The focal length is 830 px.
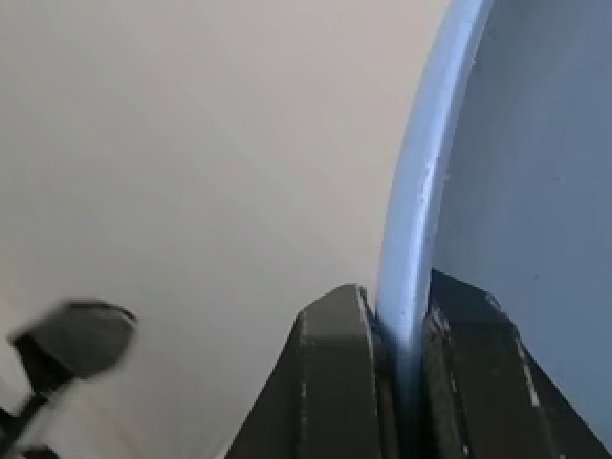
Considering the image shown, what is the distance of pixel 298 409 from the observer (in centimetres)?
7.0

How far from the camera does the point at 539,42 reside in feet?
0.393

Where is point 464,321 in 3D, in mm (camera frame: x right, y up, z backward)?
(15, -9, -79)

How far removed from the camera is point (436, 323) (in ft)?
0.260

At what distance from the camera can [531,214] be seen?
12.0cm

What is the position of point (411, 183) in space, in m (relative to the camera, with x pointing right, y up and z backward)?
(0.010, 0.004, -0.082)

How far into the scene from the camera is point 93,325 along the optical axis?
0.275m

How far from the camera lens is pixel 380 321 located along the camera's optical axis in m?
0.084

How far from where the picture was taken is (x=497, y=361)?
0.074 meters

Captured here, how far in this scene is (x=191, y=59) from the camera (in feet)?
2.841

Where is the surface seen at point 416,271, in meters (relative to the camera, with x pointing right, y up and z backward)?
(0.011, -0.004, -0.080)

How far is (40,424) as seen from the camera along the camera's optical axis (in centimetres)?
29.5
